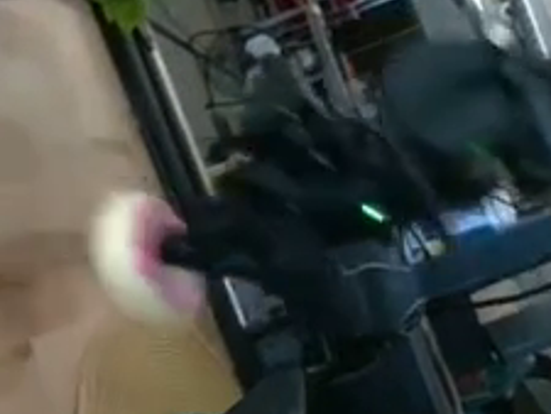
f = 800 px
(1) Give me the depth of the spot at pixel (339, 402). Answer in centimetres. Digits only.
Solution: 119.9
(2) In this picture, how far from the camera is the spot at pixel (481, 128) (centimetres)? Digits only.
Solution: 39.0
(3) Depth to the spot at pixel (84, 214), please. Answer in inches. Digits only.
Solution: 22.9
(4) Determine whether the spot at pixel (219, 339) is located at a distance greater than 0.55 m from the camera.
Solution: yes
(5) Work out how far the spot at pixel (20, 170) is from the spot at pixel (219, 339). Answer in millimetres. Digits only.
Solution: 320
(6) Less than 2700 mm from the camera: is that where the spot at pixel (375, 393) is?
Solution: yes
